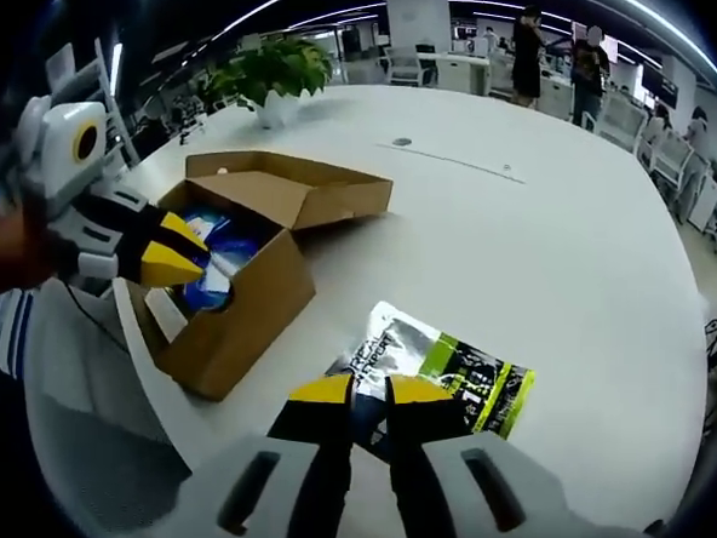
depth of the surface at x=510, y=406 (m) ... 0.16
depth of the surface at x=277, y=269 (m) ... 0.20
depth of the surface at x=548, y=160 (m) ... 0.38
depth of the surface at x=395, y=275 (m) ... 0.26
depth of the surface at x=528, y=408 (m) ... 0.15
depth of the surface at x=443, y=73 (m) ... 2.18
